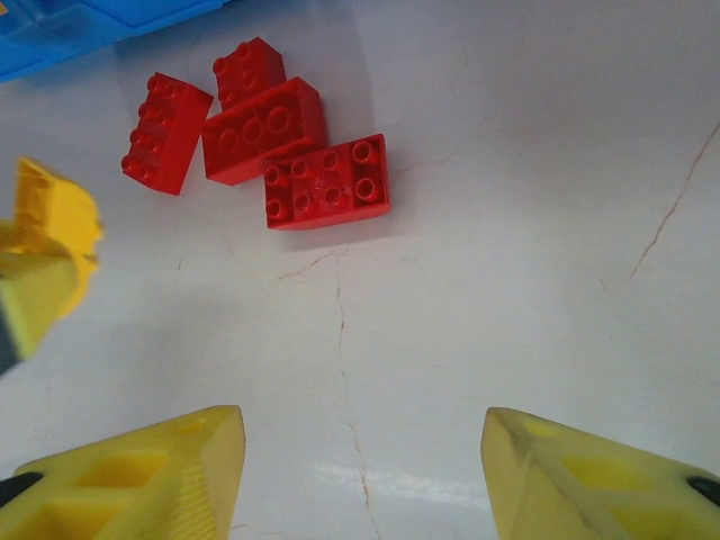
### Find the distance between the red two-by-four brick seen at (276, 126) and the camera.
About 21.1 centimeters

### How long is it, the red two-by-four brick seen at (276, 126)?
About 6.7 centimeters

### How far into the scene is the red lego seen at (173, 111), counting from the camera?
About 24.6 centimeters

